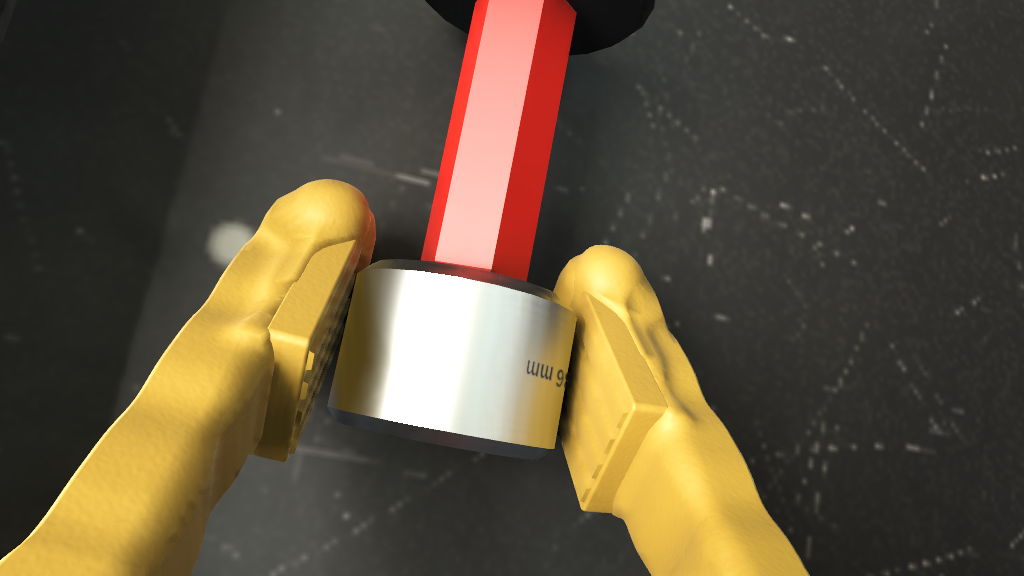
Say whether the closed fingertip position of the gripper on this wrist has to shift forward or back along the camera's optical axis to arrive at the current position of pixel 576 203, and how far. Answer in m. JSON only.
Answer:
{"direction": "forward", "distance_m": 0.019}

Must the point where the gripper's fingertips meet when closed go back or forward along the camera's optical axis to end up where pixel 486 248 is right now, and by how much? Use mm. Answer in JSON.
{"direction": "back", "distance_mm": 19}

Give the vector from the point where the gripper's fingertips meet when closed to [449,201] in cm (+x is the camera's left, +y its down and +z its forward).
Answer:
(0.0, -1.4, -1.6)

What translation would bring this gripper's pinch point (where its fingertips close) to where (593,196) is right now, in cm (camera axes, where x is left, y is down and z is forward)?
(-2.6, -1.9, 2.0)

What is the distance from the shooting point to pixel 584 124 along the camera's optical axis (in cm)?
15.8

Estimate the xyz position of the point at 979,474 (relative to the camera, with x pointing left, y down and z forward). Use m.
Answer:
(-0.103, 0.041, 0.167)

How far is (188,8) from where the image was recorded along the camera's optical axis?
14.2 cm

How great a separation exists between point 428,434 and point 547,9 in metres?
0.07

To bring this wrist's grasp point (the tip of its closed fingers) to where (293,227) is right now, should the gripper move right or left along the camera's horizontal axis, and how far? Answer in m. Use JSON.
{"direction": "left", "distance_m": 0.023}

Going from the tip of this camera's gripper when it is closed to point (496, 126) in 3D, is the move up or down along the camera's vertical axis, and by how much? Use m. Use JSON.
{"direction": "up", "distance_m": 0.026}

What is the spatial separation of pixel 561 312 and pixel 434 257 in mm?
22

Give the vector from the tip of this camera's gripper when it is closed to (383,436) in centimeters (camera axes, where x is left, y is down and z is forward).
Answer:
(1.4, 2.7, 0.2)

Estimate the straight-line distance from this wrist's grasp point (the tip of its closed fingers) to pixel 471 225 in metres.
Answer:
0.02

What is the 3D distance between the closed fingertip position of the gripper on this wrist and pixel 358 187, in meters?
0.03

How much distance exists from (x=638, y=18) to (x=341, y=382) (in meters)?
0.08

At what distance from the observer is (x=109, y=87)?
136mm

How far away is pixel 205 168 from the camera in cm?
13.8

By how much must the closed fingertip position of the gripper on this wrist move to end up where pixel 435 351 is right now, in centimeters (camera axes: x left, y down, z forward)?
(0.1, 0.9, -3.1)

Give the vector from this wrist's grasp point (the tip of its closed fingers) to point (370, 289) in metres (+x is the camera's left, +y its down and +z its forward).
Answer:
(0.011, 0.000, -0.024)

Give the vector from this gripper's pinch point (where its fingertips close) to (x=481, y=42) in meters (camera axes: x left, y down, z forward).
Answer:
(-0.005, -0.040, -0.012)
